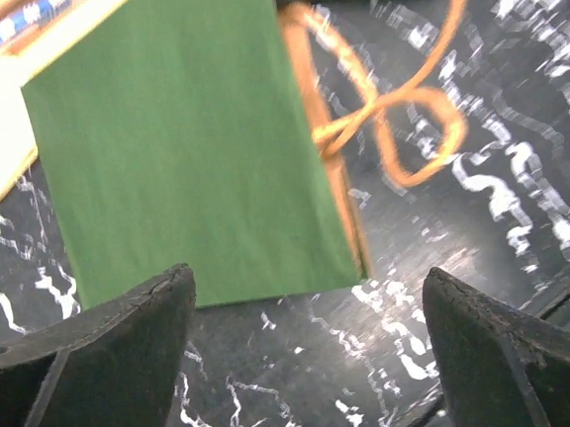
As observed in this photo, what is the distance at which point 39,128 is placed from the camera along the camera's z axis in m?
0.362

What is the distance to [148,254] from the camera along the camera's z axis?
1.000 ft

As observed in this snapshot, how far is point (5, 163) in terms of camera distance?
1.216 ft

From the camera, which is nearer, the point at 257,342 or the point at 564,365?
the point at 564,365

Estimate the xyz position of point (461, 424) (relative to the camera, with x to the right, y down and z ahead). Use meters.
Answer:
(0.046, 0.055, 0.106)

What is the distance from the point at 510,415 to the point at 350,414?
0.970 feet

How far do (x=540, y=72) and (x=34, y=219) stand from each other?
45.9cm

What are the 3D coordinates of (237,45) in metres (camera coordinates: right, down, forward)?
(-0.023, -0.083, 0.214)

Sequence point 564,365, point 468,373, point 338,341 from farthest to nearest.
point 338,341 → point 468,373 → point 564,365

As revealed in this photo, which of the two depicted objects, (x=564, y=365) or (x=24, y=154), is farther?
(x=24, y=154)

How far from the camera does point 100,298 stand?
351 millimetres

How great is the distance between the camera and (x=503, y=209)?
1.176 feet

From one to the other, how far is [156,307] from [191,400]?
27.2cm

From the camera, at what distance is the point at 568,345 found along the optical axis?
0.075 m

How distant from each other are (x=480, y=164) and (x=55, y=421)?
1.203 ft

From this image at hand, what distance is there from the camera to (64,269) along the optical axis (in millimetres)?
365

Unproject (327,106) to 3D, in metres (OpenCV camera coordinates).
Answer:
(0.037, -0.093, 0.371)

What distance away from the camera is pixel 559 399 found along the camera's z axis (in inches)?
2.49

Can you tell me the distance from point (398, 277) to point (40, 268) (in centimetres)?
29.9

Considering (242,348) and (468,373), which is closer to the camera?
(468,373)

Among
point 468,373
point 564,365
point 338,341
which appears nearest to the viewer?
point 564,365

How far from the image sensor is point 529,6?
0.376 m

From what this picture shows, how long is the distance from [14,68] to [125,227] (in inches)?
7.27
